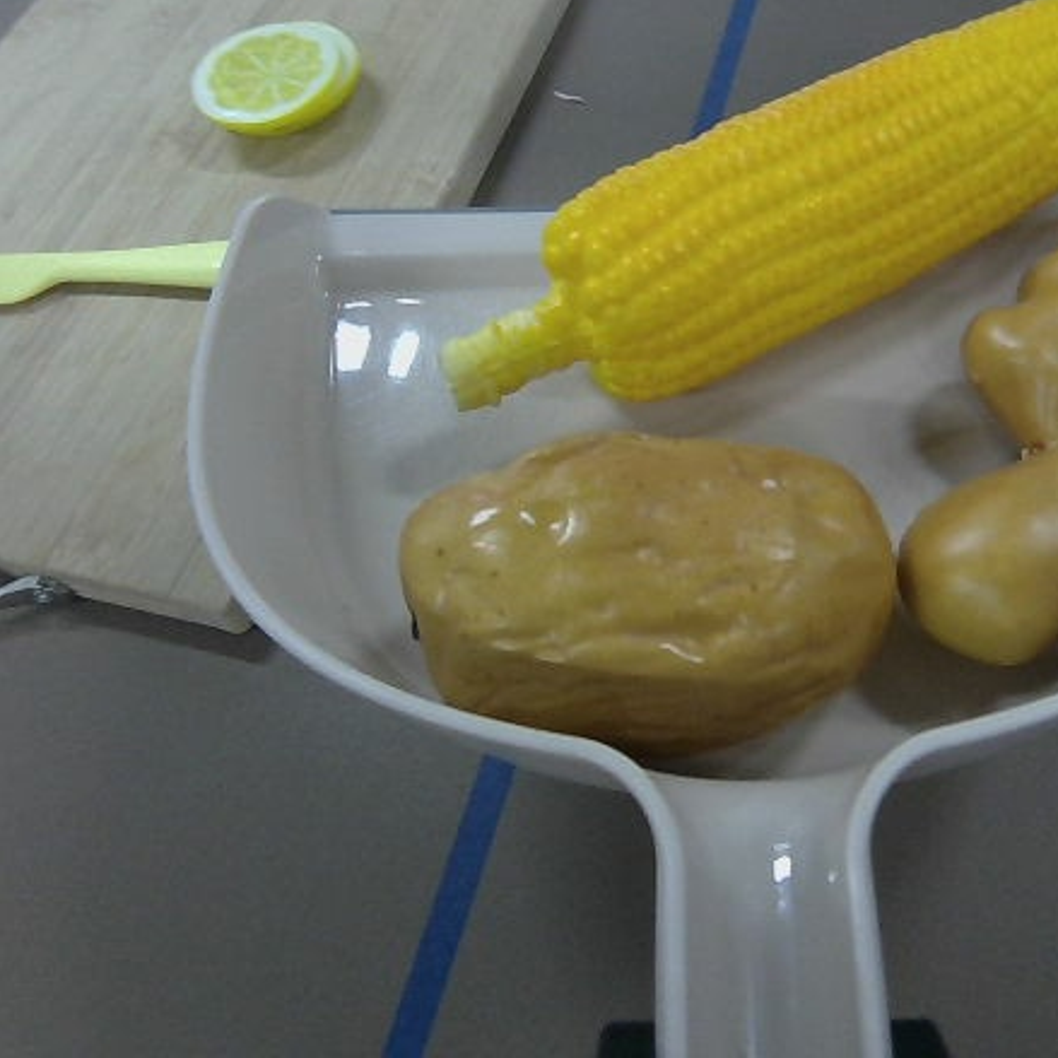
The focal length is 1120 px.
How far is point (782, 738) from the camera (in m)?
0.197
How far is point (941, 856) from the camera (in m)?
0.286
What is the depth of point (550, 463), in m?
0.186
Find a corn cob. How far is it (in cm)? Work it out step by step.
Location: (707, 251)
Endpoints: (791, 95), (889, 291)
Size in the image = √((889 − 791)² + (291 − 95)²) = 219 px
Physical size ≈ 4.4 cm
Distance from the camera = focal length × physical size / size in the image = 1120 × 4.4 / 219 = 22.5 cm
